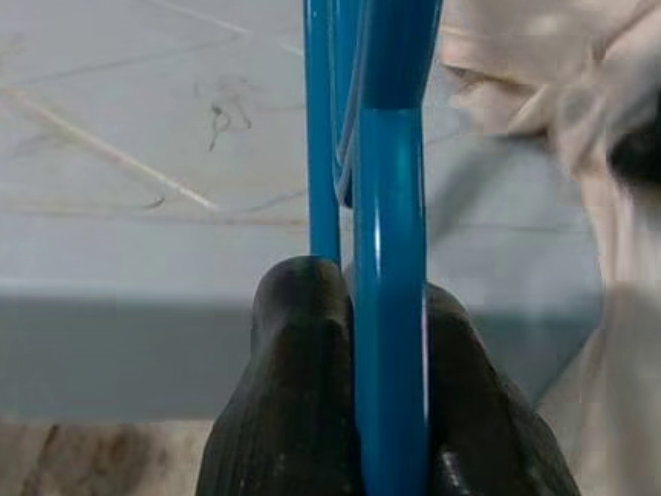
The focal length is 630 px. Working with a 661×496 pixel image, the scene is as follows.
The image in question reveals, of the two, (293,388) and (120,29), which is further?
(120,29)

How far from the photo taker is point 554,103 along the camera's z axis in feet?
0.706

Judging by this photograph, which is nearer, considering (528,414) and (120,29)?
(528,414)

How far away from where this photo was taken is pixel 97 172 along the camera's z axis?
19.2 centimetres

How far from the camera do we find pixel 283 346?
69 millimetres

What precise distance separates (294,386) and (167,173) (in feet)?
0.480

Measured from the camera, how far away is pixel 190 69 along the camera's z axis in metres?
0.266

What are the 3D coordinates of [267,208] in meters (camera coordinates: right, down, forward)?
(-0.019, -0.012, 0.183)

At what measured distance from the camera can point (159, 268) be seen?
0.513 feet

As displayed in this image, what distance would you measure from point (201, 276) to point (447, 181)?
91 millimetres

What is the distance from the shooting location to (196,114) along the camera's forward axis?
0.233m

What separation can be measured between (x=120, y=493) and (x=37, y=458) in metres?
0.138

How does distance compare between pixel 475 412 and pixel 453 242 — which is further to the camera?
pixel 453 242

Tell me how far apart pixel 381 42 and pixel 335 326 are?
1.26 inches

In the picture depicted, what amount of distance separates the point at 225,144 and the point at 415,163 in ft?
0.537

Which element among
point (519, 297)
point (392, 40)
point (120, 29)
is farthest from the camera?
point (120, 29)

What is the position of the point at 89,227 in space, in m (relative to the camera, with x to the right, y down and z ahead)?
(-0.066, -0.006, 0.167)

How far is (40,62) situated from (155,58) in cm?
4.7

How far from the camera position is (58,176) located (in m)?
0.188

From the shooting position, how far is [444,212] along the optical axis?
0.189 meters

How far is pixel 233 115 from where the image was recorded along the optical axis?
9.21 inches

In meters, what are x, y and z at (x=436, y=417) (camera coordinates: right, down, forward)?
(0.011, 0.017, 0.062)

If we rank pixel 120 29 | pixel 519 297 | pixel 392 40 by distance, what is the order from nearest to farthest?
pixel 392 40, pixel 519 297, pixel 120 29
